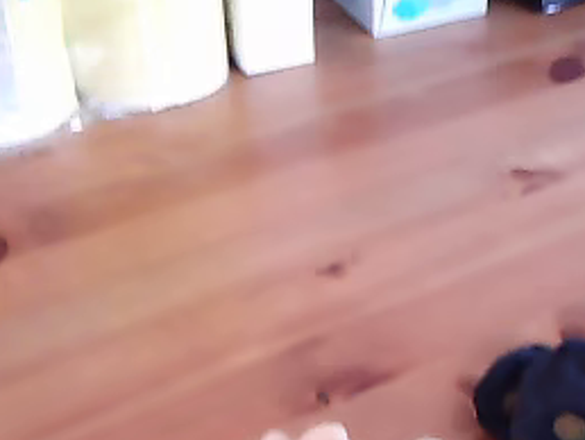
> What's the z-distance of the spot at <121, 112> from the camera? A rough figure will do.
The camera is 0.69 m from the spot at <121, 112>.
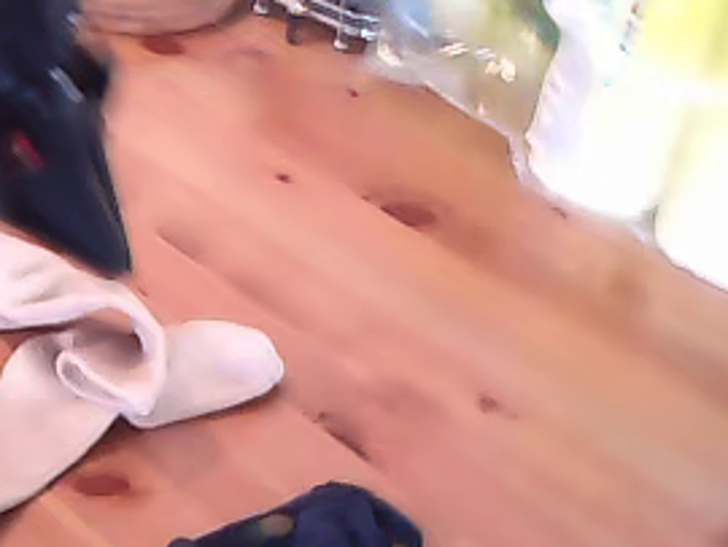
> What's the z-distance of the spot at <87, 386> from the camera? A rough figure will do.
The camera is 0.61 m from the spot at <87, 386>.
